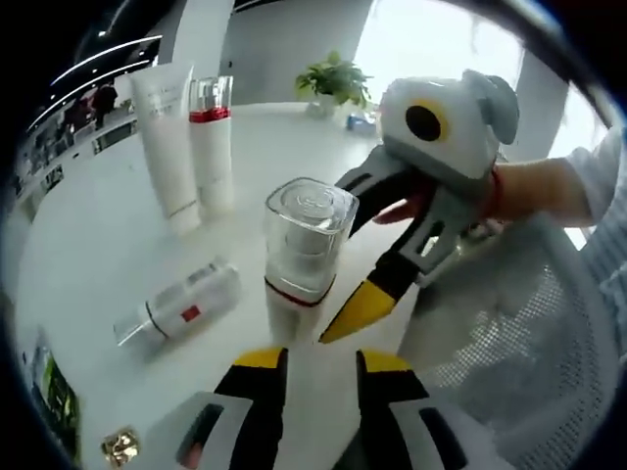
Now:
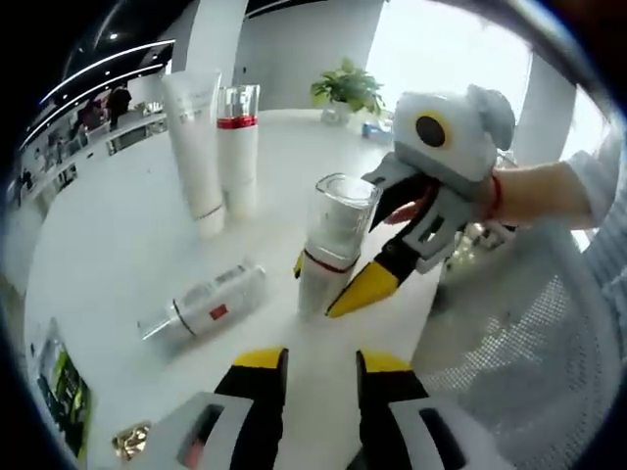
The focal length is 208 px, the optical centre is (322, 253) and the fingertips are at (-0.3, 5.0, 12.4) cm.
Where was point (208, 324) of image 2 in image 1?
[181, 326]
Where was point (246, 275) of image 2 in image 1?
[217, 274]
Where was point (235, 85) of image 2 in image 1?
[210, 78]
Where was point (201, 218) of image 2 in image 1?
[171, 216]
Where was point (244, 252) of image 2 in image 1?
[217, 249]
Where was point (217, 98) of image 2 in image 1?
[189, 91]
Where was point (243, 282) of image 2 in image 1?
[214, 282]
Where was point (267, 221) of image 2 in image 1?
[242, 217]
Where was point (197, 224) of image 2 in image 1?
[169, 222]
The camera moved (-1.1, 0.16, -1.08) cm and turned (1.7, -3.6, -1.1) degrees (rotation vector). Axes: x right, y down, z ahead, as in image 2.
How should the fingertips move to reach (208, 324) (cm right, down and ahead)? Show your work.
In image 1: (181, 326)
Lens distortion: too large to triangulate
Depth by eye ≈ 14.2 cm
Right of the camera ≈ -9.2 cm
Down from the camera ≈ 5.7 cm
Offset = (right, down, depth) - fingertips = (-9.2, 5.7, 14.2) - (-0.3, 5.0, 12.4) = (-8.9, 0.7, 1.8) cm
Between the fingers? no
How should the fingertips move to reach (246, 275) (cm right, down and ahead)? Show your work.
In image 1: (217, 274)
Lens distortion: too large to triangulate
Depth by eye ≈ 16.0 cm
Right of the camera ≈ -6.2 cm
Down from the camera ≈ 1.8 cm
Offset = (right, down, depth) - fingertips = (-6.2, 1.8, 16.0) - (-0.3, 5.0, 12.4) = (-5.9, -3.2, 3.6) cm
Between the fingers? no
